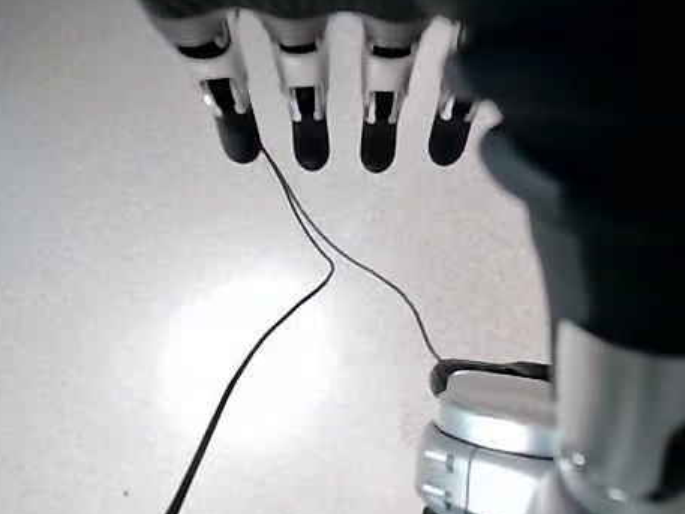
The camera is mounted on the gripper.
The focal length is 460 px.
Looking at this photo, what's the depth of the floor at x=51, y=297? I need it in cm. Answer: 65.6 cm
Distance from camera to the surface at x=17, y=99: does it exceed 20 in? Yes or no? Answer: Yes
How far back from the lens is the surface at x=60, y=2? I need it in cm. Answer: 81.5 cm
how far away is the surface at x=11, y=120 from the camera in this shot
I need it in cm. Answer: 76.2 cm
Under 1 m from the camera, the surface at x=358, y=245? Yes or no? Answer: Yes
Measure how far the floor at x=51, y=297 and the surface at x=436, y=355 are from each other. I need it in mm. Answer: 540 mm
